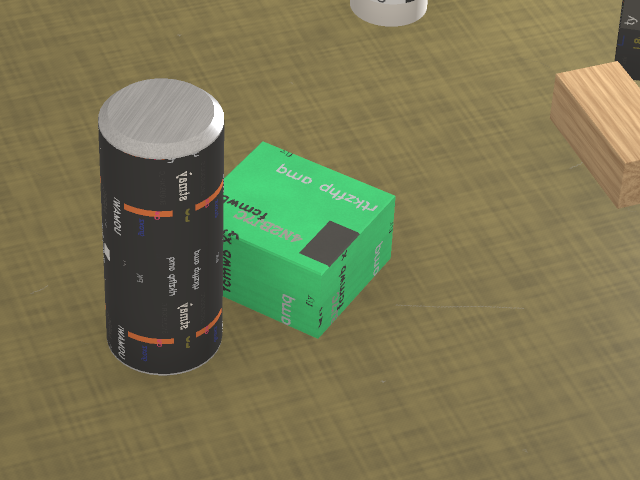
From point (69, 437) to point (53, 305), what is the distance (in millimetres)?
86

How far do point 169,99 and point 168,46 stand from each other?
26.1 centimetres

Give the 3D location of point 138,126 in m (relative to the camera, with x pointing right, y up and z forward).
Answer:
(-0.075, 0.047, 0.877)

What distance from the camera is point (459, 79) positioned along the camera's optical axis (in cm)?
113.5

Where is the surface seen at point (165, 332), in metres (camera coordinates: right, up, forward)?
(-0.068, -0.041, 0.934)

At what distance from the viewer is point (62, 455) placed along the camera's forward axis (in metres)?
0.917

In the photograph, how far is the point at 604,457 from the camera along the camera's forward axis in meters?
0.929

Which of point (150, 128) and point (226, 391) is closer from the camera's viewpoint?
point (150, 128)

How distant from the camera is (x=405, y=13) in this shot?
1.166m

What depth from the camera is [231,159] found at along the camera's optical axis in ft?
3.531

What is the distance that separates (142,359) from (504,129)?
0.261 metres

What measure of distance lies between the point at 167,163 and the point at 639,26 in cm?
34.8

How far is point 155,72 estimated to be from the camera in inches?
44.48

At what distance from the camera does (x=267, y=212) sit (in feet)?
3.223

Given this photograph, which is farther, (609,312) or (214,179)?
(609,312)

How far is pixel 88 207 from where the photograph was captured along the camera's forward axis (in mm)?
1044

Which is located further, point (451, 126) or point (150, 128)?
point (451, 126)
